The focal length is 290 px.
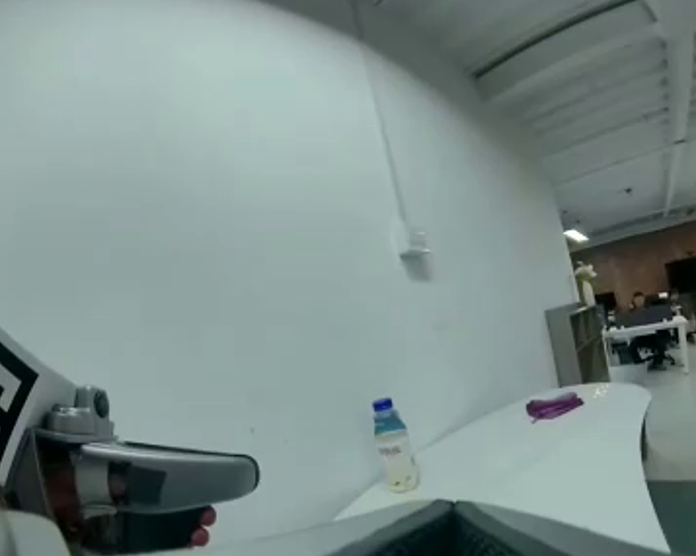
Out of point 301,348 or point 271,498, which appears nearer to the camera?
point 271,498

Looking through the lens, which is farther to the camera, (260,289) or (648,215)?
(648,215)

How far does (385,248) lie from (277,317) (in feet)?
1.184

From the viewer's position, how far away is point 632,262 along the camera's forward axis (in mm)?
3586

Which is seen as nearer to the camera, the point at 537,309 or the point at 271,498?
the point at 271,498

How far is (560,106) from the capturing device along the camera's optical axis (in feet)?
6.160

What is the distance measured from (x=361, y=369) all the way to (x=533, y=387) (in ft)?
3.129

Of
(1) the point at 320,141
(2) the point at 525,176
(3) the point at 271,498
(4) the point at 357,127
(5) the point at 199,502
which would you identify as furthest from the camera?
(2) the point at 525,176

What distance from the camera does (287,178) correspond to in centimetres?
73.6

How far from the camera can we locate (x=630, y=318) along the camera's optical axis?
8.857 feet

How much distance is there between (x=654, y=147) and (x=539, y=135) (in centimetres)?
147.8

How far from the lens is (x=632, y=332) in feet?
8.439

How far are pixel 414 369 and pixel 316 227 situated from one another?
43.9 centimetres

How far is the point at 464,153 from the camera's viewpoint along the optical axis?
1298 millimetres

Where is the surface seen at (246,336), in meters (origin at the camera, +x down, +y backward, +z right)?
(0.103, -0.575, -0.195)

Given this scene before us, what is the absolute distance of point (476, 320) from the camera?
3.229 feet

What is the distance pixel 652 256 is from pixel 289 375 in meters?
5.885

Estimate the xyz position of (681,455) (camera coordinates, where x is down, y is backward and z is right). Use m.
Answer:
(1.129, -0.885, 2.225)

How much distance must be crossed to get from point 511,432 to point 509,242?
100.9cm

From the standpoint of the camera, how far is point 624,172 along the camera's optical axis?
263.1cm

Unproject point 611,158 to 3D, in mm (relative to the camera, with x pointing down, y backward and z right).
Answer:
(-1544, -2406, 2688)

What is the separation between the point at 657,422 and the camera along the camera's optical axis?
54.89 inches

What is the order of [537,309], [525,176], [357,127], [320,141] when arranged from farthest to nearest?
1. [525,176]
2. [537,309]
3. [357,127]
4. [320,141]
